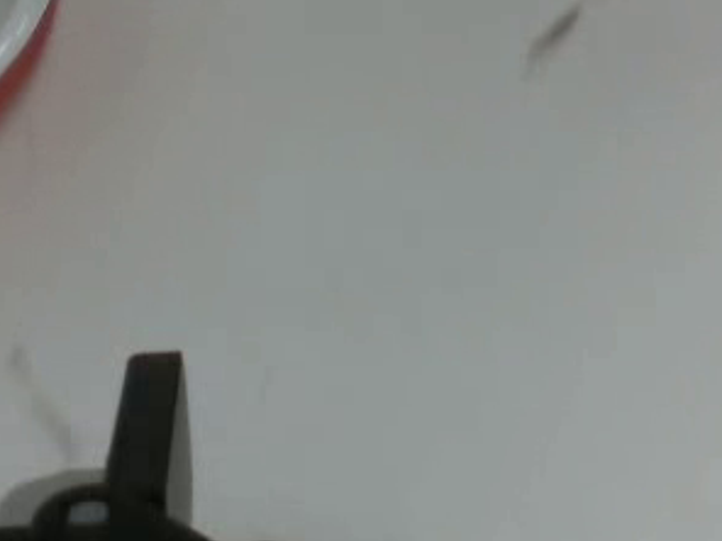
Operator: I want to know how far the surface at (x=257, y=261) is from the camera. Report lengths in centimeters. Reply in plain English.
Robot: The surface at (x=257, y=261) has a depth from the camera of 45.6 centimeters.
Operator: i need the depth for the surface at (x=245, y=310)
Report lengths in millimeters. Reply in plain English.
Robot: The surface at (x=245, y=310) has a depth from the camera of 452 millimeters.
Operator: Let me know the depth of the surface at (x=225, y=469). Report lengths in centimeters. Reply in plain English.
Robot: The distance from the camera to the surface at (x=225, y=469) is 43.9 centimeters.
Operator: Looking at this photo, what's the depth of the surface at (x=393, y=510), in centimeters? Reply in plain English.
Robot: Along the camera's viewing axis, the surface at (x=393, y=510) is 43.3 centimeters out.
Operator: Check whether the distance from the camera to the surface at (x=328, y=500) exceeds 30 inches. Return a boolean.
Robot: false
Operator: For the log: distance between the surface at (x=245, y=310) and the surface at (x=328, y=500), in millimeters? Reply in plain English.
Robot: The vector from the surface at (x=245, y=310) to the surface at (x=328, y=500) has a length of 63 millimeters.
